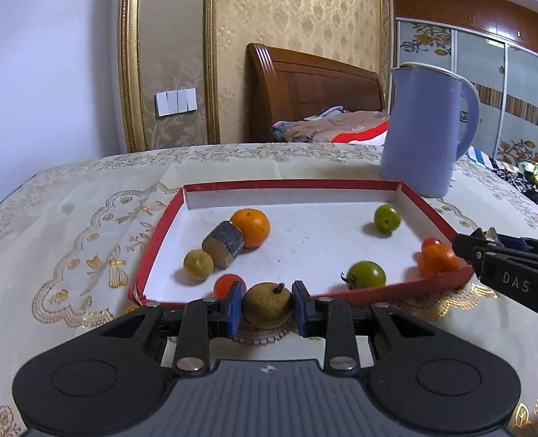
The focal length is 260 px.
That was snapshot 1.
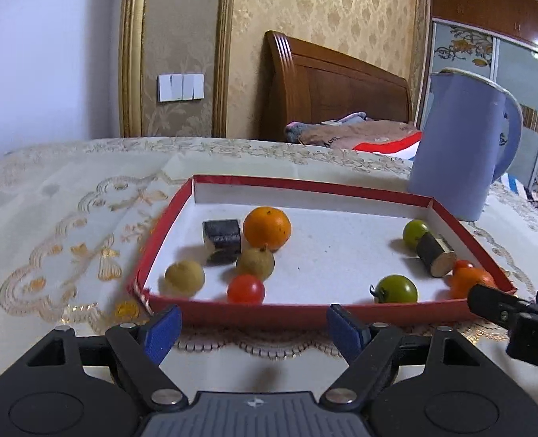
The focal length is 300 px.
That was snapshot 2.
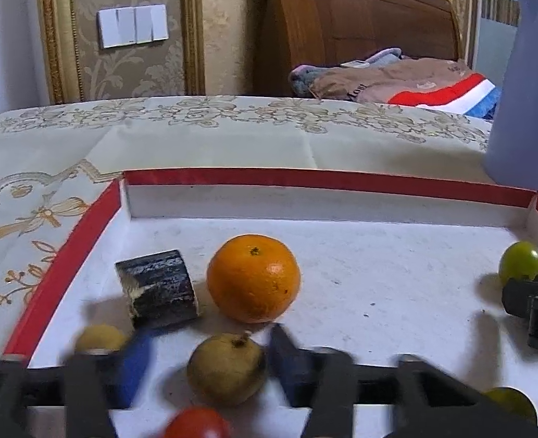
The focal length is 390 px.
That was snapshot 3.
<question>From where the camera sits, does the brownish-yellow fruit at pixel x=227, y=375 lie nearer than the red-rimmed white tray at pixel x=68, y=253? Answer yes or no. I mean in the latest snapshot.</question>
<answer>Yes.</answer>
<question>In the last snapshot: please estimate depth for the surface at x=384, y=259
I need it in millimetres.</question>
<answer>229 millimetres.</answer>
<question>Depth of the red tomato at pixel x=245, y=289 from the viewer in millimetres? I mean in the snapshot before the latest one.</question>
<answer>195 millimetres.</answer>
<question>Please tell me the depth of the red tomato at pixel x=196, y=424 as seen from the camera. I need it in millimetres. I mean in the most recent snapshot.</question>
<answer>111 millimetres.</answer>
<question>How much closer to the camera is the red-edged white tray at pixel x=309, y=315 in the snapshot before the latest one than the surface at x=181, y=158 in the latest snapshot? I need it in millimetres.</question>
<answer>161 millimetres.</answer>
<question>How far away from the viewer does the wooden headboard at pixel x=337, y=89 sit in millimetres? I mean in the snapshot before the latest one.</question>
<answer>1441 millimetres.</answer>
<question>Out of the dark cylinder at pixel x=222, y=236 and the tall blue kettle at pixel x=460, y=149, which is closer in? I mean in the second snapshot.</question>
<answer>The dark cylinder.</answer>
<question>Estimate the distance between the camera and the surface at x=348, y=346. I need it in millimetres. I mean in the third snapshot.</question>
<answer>174 millimetres.</answer>
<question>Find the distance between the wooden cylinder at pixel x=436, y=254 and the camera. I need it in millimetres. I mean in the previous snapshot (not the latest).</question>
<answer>251 millimetres.</answer>
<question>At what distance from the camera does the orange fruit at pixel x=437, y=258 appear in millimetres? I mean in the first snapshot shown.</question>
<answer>208 millimetres.</answer>
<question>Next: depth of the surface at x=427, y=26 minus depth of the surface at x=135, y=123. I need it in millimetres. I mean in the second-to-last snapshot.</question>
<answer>1697 millimetres.</answer>
